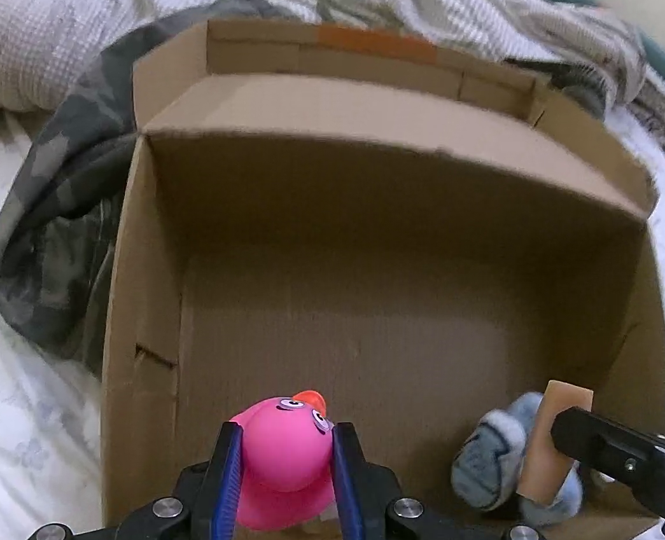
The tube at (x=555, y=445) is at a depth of 13 cm.
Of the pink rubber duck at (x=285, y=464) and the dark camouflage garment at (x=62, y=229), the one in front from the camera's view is the pink rubber duck.
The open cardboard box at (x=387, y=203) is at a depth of 20 cm.
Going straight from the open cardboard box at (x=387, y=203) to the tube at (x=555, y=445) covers 14 cm.
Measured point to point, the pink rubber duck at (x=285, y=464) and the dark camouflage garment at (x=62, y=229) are 20 cm apart.
